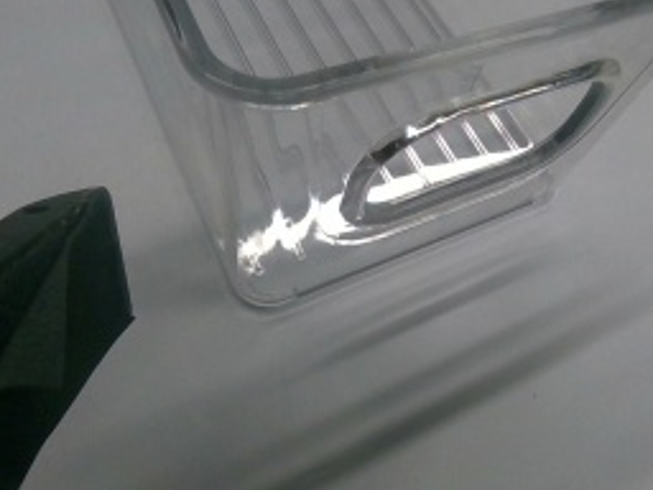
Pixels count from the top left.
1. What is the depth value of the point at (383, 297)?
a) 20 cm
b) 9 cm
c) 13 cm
c)
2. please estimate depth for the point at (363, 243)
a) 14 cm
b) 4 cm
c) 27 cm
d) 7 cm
a)
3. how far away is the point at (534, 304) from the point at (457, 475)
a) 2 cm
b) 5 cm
b)
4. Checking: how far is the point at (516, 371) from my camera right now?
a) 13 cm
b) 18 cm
a)
